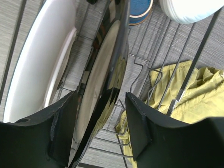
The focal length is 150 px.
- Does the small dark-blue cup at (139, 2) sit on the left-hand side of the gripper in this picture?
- no
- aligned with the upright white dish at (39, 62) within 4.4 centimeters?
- no
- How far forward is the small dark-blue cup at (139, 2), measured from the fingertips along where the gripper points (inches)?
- ~4.9 inches
